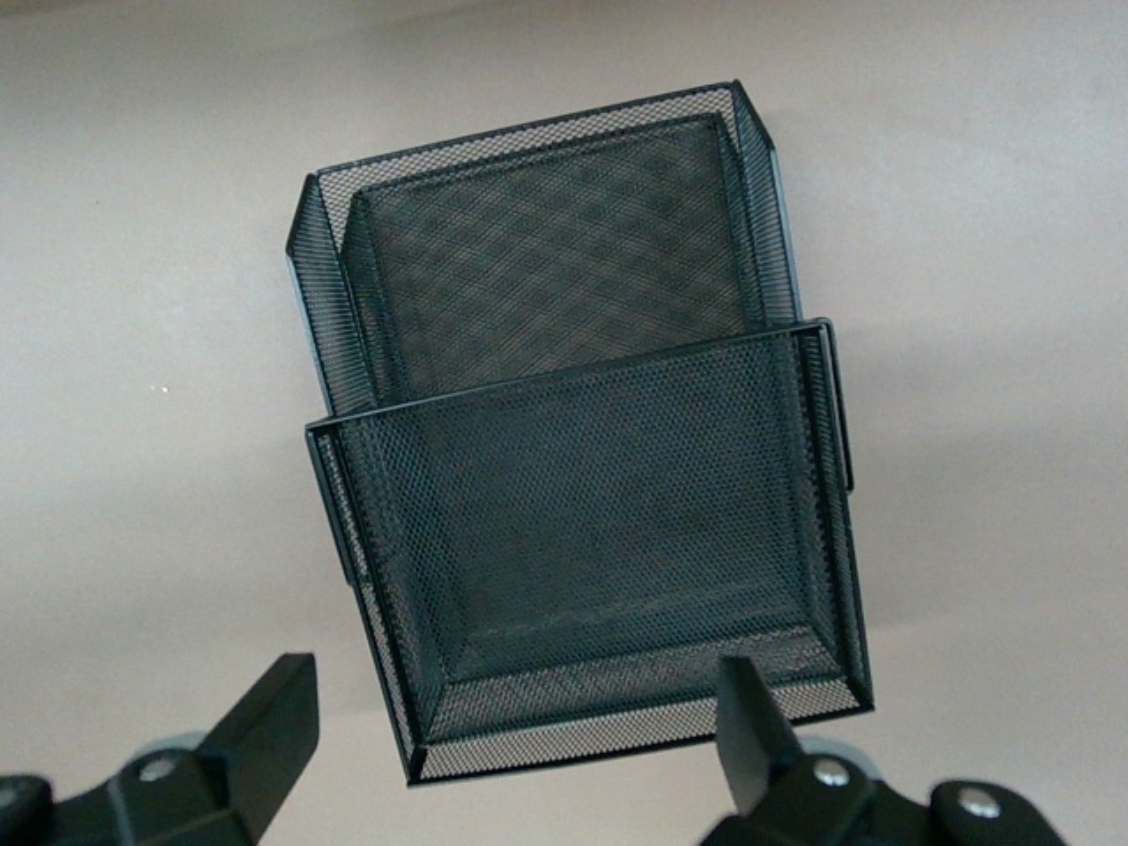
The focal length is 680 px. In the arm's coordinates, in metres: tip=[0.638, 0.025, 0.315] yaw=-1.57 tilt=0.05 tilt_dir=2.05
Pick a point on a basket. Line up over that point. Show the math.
Basket: pixel (561, 538)
Going straight down, the gripper lands at: (568, 448)
Gap right in the picture: about -0.006 m
Gap up in the picture: about -0.064 m
Picture right, in the arm's axes = (cos(yaw), sin(yaw)) = (cos(-1.57), sin(-1.57)) = (0.001, -1.000)
Picture up, in the arm's axes = (-sin(yaw), cos(yaw)) = (1.000, 0.001)
Move = gap right * picture right + gap up * picture up = -0.006 * (0.001, -1.000) + (-0.064) * (1.000, 0.001) = (-0.064, 0.006) m
Target = tip + move = (0.638, 0.025) + (-0.064, 0.006) = (0.574, 0.031) m
Distance to move = sqrt((-0.064)^2 + 0.006^2) = 0.064 m
Lined up before the move (within 0.02 m)? 0.064 >= 0.02, so no
